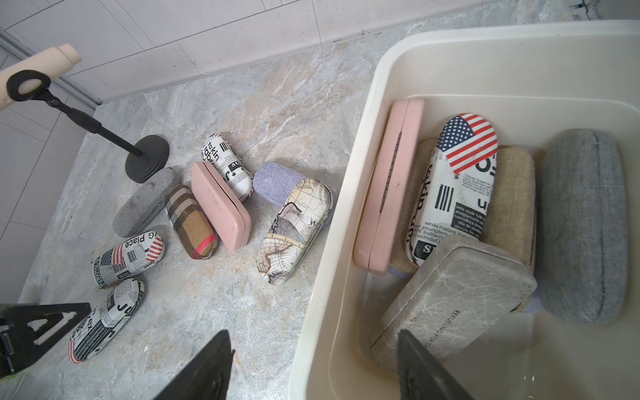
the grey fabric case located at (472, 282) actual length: 6 inches
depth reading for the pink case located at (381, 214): 8 inches
